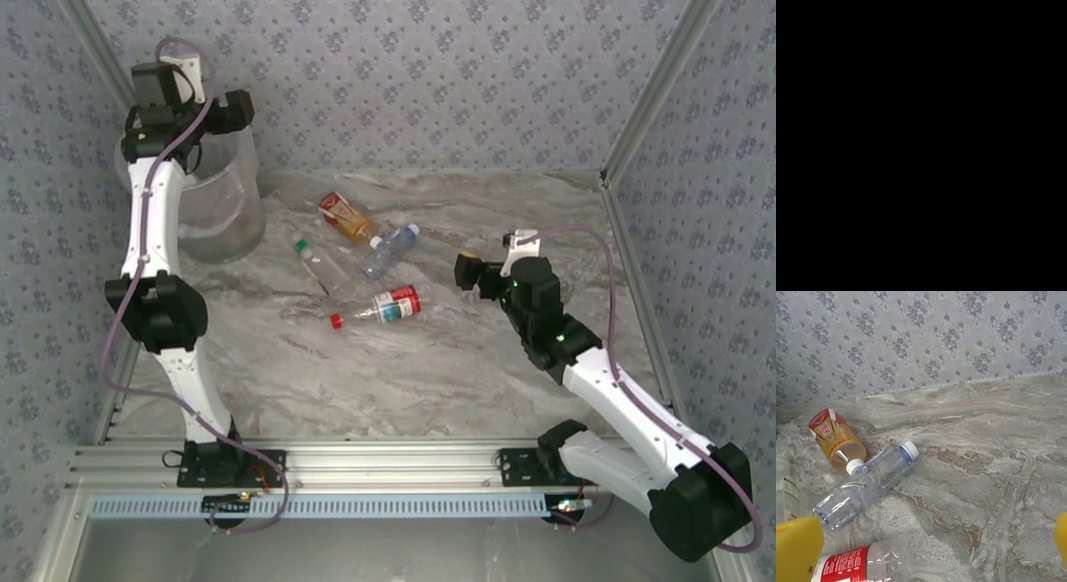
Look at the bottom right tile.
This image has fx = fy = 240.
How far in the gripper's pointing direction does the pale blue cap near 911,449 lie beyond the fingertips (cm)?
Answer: 27.8
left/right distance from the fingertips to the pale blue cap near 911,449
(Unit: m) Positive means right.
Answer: -0.041
